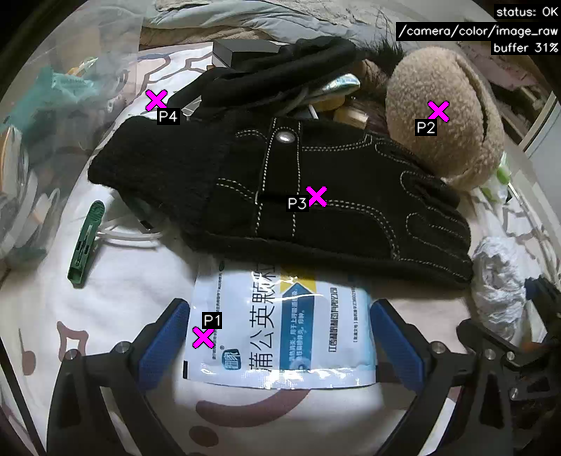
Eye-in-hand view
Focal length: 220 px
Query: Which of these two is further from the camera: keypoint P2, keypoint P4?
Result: Keypoint P4
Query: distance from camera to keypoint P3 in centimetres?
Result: 10.3 cm
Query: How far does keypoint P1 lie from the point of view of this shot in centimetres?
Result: 9.0 cm
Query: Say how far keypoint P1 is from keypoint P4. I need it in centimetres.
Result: 29.0 cm
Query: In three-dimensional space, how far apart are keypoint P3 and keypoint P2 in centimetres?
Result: 13.9 cm
